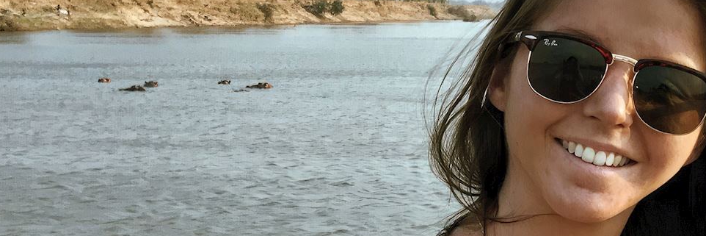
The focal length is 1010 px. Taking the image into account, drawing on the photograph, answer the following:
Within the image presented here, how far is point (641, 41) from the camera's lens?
163cm

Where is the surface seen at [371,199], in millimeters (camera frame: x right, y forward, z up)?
(164, 8775, -707)

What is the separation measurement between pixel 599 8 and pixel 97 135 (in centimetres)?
1199

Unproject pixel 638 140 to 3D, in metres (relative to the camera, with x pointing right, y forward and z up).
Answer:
(0.47, 1.65, -0.04)

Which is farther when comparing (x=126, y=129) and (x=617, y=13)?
(x=126, y=129)

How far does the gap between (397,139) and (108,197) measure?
196 inches

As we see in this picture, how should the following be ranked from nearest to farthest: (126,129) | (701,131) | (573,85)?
1. (573,85)
2. (701,131)
3. (126,129)

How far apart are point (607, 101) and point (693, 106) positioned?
0.58ft

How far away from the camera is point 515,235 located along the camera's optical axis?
1686 millimetres

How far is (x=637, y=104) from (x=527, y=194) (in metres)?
0.23

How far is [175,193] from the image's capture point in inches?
359

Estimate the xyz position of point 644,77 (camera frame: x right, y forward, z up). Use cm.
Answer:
(47, 161, 6)

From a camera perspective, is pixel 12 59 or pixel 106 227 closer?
pixel 106 227

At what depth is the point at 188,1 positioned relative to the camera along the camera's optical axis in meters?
78.6

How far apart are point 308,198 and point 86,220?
195 cm

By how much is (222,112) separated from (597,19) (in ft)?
48.0

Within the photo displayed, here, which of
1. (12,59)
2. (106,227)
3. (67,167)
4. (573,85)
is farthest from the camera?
(12,59)

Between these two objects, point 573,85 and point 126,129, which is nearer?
point 573,85

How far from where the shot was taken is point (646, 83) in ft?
5.28

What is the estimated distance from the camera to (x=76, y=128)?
13.8 metres

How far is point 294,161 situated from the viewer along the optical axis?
1099 centimetres

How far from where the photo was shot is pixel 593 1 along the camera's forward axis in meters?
1.63

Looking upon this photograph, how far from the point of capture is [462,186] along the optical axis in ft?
6.99
